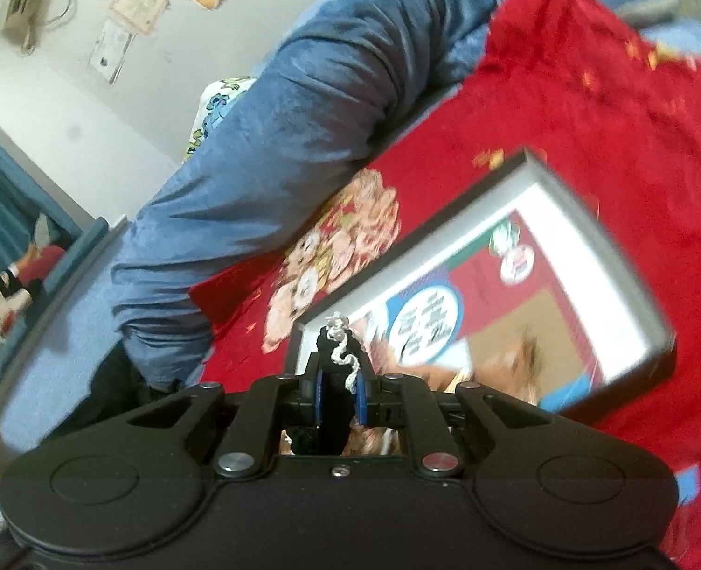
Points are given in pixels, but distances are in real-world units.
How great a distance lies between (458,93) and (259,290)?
54.7 cm

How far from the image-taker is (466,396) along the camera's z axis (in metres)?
0.084

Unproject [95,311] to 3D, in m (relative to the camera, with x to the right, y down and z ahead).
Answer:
(-0.822, 0.090, 0.905)

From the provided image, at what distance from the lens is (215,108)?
824mm

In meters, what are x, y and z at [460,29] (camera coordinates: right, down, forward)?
(0.215, -0.487, 0.509)

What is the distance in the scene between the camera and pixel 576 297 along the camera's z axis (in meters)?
0.187

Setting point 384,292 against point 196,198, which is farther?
point 196,198

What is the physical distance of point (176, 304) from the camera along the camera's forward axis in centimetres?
68.3

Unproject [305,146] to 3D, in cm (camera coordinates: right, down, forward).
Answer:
(-7.9, -24.3, 57.4)

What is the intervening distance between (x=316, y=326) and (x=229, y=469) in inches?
14.04

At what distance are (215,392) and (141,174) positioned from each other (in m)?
1.469

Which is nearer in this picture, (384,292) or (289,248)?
(384,292)

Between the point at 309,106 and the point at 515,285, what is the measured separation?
47.4 cm

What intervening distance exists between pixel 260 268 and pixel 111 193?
0.878 metres

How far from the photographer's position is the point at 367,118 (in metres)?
0.606

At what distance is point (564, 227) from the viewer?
0.736 ft

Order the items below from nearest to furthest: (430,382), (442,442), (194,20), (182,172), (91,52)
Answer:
1. (442,442)
2. (430,382)
3. (182,172)
4. (194,20)
5. (91,52)

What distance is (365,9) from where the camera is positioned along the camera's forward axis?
46.6 cm

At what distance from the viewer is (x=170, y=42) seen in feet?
3.034

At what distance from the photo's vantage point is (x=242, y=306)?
71.6 centimetres

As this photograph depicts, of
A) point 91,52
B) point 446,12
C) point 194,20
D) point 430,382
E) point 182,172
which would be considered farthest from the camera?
point 91,52

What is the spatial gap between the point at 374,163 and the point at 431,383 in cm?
50.2
